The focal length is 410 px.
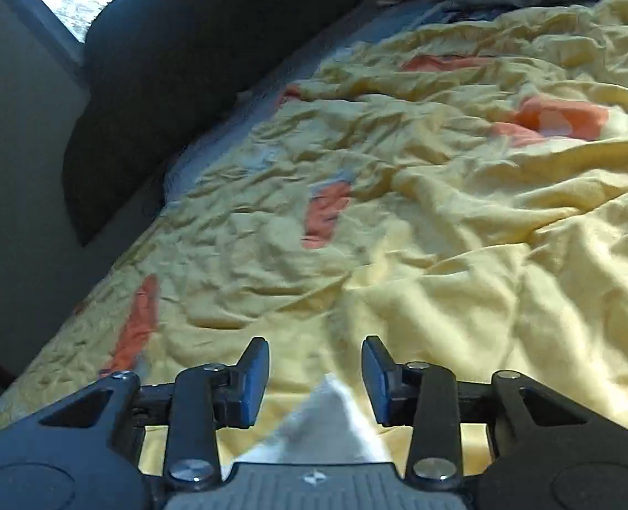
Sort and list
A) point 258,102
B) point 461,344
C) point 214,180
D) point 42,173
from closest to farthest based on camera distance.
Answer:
point 461,344
point 214,180
point 258,102
point 42,173

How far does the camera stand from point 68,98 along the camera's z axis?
3.757 feet

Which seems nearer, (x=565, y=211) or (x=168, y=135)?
(x=565, y=211)

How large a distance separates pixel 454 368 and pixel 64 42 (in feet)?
4.89

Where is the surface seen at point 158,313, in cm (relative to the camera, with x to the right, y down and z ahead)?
(-16.5, 6.2, 41.5)

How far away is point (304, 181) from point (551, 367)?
30.5 centimetres

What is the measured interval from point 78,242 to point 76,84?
557 millimetres

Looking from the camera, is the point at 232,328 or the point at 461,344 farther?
the point at 232,328

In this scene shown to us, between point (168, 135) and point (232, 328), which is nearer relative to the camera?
point (232, 328)

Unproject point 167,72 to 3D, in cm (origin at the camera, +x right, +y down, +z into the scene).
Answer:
(-47.2, -58.7, 118.4)

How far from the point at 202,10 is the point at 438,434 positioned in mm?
1408

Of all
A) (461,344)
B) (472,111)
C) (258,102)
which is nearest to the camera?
(461,344)

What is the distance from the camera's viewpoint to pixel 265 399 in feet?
0.75

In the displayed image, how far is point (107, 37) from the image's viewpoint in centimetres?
108.0

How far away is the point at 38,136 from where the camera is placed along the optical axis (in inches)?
45.22

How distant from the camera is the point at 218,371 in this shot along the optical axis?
9.7 cm

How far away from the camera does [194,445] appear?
0.208 feet

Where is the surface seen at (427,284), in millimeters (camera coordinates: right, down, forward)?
(57, 15, 203)

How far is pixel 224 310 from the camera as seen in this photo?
33.5 cm

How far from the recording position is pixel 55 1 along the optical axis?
102.7 cm

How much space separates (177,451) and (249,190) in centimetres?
43.7

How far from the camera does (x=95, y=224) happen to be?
1.29m

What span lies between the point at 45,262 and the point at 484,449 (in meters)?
1.58
